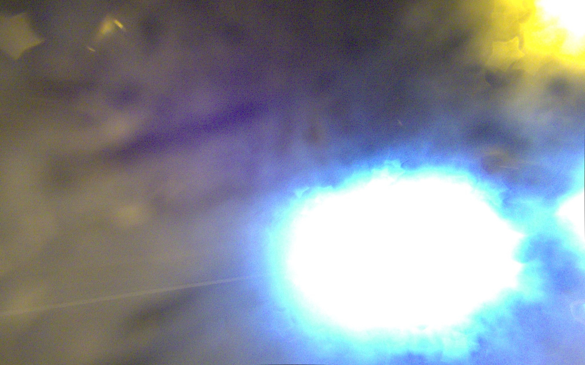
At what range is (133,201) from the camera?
18.2ft

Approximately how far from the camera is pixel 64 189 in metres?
5.03

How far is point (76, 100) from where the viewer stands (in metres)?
5.07

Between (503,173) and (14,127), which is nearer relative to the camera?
(503,173)

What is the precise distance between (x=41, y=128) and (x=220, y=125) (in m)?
2.97

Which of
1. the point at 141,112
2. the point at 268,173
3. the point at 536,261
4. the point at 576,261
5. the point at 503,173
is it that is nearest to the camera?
the point at 536,261

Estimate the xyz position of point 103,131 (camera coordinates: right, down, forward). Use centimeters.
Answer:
(-340, -92, 533)

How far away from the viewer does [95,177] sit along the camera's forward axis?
5259 mm

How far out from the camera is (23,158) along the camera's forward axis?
4.78m

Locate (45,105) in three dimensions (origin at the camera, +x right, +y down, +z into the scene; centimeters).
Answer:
(-407, -125, 490)

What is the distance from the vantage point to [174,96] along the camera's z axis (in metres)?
5.82

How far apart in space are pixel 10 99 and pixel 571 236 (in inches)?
343

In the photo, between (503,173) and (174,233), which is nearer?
(503,173)

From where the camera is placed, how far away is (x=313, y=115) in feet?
24.7

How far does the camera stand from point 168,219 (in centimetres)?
579

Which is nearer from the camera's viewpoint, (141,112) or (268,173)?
(141,112)

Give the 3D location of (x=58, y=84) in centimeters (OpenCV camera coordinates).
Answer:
(-387, -158, 491)

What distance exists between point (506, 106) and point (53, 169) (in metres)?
14.2

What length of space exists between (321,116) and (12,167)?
6.08 m

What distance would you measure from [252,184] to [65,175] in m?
3.37

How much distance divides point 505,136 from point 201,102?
12.3m

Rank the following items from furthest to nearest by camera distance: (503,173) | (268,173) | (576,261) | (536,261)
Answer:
1. (268,173)
2. (576,261)
3. (503,173)
4. (536,261)

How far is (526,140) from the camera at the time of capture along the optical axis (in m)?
13.2
